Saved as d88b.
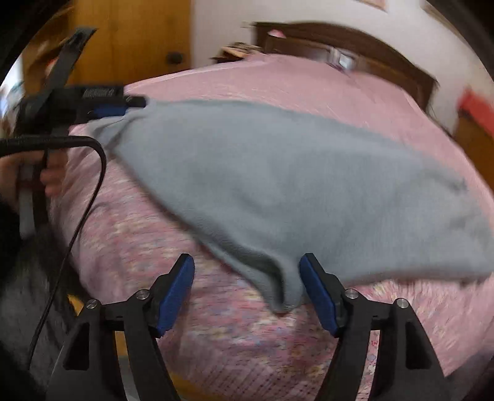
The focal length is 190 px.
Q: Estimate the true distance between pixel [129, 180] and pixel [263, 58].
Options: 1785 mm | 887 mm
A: 1785 mm
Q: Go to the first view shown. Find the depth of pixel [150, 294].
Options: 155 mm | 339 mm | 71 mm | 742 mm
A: 71 mm
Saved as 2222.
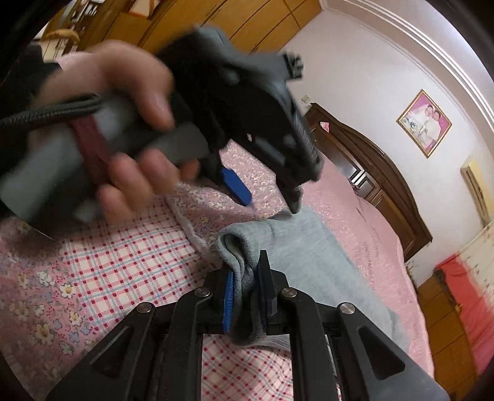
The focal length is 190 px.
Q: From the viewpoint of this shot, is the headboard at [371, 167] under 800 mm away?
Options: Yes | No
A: No
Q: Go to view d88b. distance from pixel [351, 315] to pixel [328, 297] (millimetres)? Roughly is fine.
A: 15 mm
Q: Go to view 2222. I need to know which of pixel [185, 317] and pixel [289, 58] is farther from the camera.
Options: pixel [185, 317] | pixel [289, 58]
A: pixel [289, 58]
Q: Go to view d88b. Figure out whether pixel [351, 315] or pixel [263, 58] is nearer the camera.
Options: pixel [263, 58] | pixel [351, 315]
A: pixel [351, 315]
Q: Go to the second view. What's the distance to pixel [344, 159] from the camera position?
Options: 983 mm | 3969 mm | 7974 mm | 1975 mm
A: 1975 mm
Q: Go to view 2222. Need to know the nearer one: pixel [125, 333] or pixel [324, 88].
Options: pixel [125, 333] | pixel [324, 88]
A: pixel [125, 333]
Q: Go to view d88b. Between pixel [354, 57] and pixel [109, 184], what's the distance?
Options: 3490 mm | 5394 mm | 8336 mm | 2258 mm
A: 2258 mm
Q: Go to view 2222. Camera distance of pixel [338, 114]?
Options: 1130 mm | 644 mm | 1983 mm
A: 1983 mm
